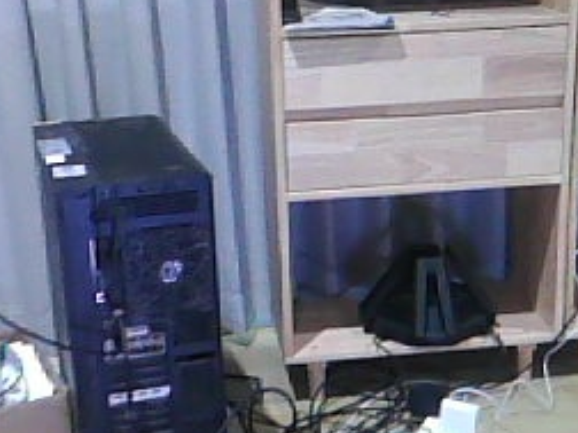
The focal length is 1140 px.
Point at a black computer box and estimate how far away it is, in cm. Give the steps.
Position in the image: (136, 308)
Edge pixels: (61, 321), (218, 303)
Apparent span = √((218 − 61)² + (321 − 303)²) = 158 px
True span ≈ 25.6 cm
Distance = focal length × true span / apparent span = 1140 × 25.6 / 158 = 184.7 cm
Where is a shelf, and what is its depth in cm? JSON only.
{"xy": [432, 113], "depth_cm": 216.6}
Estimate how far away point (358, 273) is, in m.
2.620
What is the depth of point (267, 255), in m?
2.635
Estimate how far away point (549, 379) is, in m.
2.432
